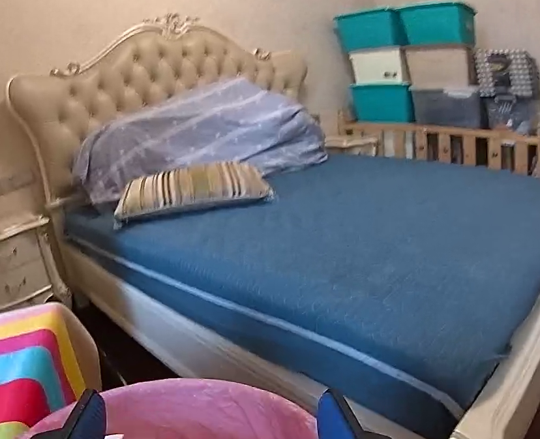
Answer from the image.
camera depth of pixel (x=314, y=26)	123 inches
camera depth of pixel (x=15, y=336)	16 inches
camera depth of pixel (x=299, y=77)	113 inches
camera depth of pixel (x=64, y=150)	73 inches
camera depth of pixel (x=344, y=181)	64 inches
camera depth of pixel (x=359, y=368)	24 inches
